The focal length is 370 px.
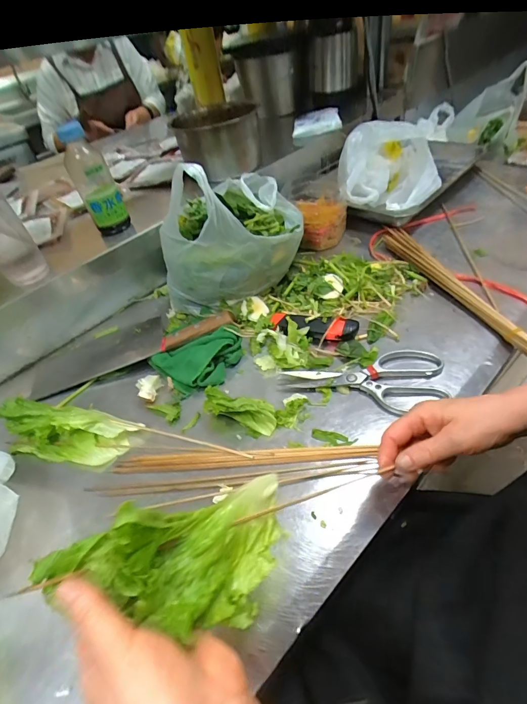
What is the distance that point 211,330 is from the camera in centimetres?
59.6

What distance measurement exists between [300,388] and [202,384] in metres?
0.150

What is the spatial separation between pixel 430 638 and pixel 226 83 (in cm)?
169.2

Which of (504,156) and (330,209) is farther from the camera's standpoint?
(504,156)

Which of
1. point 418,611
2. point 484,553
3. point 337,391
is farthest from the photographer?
point 337,391

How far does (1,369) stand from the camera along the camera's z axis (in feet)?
2.073

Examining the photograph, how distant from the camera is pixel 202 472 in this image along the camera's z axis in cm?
45.9

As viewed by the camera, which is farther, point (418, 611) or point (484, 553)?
point (418, 611)

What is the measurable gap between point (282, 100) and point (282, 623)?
4.790 feet

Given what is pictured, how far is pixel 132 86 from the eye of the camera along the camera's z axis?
1.658m

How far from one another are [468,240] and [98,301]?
722mm

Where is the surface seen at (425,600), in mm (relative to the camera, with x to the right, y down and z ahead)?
(138, 213, 314)

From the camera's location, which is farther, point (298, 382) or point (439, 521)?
point (298, 382)

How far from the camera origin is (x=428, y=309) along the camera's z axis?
23.31 inches

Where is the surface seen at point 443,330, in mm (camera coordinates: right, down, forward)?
(274, -32, 559)

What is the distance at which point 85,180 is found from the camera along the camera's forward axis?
0.634m

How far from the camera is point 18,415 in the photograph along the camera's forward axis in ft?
1.724

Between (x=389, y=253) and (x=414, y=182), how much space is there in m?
0.294

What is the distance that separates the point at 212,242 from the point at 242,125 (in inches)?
14.22

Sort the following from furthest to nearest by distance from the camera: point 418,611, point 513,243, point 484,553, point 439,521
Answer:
point 513,243
point 439,521
point 418,611
point 484,553

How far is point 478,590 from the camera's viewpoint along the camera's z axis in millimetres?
264

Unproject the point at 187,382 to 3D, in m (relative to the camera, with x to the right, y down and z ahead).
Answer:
(-0.113, 0.046, 0.549)

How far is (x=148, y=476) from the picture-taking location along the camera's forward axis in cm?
46.9
